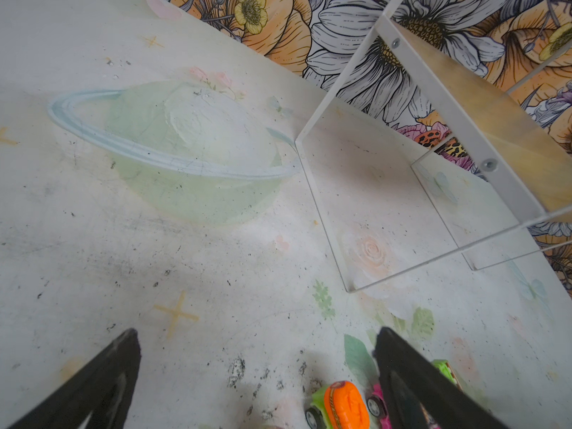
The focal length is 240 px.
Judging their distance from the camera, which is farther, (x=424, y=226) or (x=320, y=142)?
(x=424, y=226)

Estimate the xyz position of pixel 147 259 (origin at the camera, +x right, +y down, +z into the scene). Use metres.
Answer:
(-0.108, 0.032, 0.178)

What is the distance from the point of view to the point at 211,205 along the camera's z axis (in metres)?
0.23

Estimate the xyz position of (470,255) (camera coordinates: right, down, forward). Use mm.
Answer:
(311, 64, 453)

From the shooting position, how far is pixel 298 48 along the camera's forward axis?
450 millimetres

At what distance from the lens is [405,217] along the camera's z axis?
0.41 meters

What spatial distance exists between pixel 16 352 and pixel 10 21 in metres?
0.29

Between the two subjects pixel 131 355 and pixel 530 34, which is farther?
pixel 530 34

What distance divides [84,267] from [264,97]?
0.31m

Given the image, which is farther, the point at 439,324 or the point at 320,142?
the point at 320,142

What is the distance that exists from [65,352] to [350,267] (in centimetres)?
25.7

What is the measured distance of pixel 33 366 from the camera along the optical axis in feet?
0.40

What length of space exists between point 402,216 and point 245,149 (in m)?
0.27

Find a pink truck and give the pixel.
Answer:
[377, 391]

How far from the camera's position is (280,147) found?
328 millimetres

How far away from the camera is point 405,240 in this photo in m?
0.37

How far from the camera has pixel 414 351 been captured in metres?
0.09

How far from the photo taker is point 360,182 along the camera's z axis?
0.39 metres
